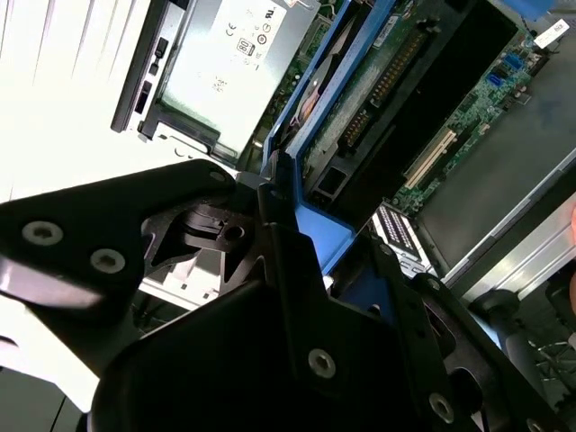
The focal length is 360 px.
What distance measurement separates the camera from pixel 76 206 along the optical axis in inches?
2.97

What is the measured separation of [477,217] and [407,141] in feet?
0.922

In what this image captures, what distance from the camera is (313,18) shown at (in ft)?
0.820

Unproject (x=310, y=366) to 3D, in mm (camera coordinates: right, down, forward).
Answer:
(4, 28, 64)

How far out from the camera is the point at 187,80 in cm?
27.2

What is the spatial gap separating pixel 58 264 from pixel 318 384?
0.167 ft

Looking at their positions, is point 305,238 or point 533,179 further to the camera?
point 533,179

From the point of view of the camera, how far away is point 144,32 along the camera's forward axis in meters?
0.246

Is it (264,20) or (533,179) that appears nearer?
(264,20)

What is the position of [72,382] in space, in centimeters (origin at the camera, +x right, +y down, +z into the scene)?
(-4.0, 3.1, 6.5)

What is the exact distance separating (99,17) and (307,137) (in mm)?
372

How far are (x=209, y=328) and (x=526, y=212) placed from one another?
1.079ft

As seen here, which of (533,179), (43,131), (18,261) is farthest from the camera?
(43,131)

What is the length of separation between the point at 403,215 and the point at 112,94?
1.230 ft

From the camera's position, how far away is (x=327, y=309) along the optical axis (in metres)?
0.080

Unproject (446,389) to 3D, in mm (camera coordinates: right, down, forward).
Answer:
(35, 38, 76)

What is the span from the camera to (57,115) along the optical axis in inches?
17.72

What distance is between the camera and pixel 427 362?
0.080m

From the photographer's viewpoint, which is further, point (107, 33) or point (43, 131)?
point (43, 131)

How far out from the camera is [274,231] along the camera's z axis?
0.097m

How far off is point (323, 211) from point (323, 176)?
0.013 m

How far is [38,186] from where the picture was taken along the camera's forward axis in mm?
503

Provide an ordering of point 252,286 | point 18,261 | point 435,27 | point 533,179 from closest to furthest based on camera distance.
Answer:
point 18,261
point 252,286
point 435,27
point 533,179
